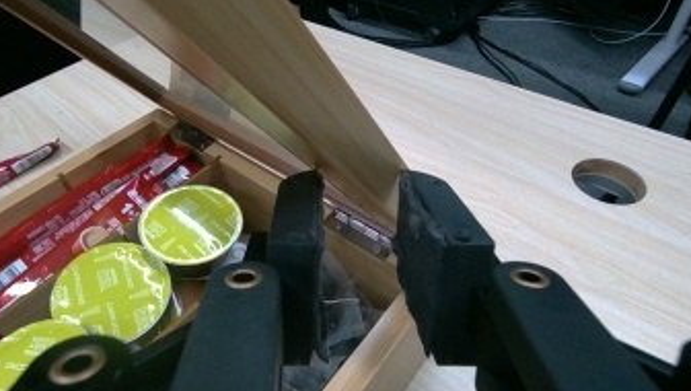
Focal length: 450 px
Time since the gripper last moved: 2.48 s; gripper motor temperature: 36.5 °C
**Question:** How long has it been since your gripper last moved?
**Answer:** 2.48 s

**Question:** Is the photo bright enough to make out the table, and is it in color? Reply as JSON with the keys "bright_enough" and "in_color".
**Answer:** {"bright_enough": true, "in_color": true}

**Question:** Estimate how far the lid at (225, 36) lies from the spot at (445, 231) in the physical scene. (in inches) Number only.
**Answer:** 1.9

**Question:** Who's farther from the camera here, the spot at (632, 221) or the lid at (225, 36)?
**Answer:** spot at (632, 221)

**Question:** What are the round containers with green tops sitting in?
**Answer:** They are sitting in a wooden box with compartments.

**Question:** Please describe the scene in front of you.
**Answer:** An open wooden box with compartments sits on a light wood-grain table, holding red packets, round green-topped containers and some clear or dark sachets. Your two black gripper fingers are in the foreground, near the raised lid. The table has a round hole in it, and cables lie on the dark floor beyond.

